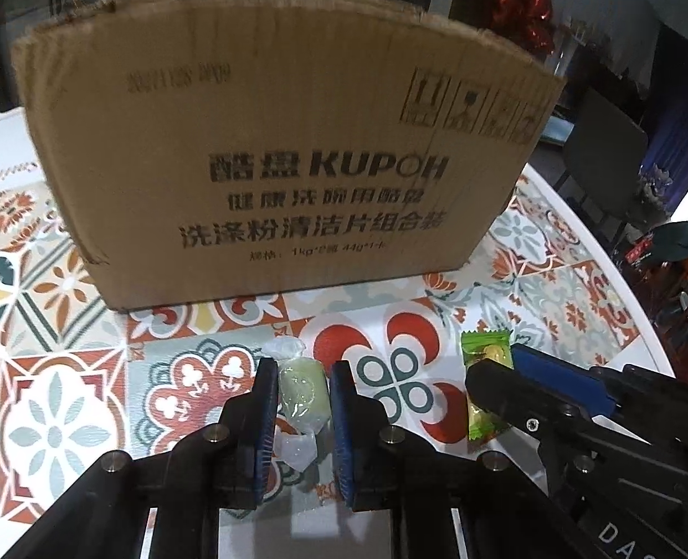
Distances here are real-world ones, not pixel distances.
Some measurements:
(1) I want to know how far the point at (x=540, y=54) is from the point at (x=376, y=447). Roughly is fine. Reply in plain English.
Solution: Looks like 2984 mm.
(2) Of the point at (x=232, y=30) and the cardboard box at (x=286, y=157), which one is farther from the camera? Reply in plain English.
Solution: The cardboard box at (x=286, y=157) lies farther out.
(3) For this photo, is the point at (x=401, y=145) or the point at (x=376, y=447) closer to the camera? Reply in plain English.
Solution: The point at (x=376, y=447) is nearer the lens.
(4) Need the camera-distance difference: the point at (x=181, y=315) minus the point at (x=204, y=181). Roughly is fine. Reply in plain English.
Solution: It's 56 mm farther away.
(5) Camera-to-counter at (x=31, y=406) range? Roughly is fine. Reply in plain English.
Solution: Close to 112 mm.
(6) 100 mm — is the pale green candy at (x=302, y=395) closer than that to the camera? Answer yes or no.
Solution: No.
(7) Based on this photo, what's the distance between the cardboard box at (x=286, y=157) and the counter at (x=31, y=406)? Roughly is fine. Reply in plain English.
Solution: Around 181 mm, point to point.
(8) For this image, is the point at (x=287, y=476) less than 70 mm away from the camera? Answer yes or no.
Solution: No.
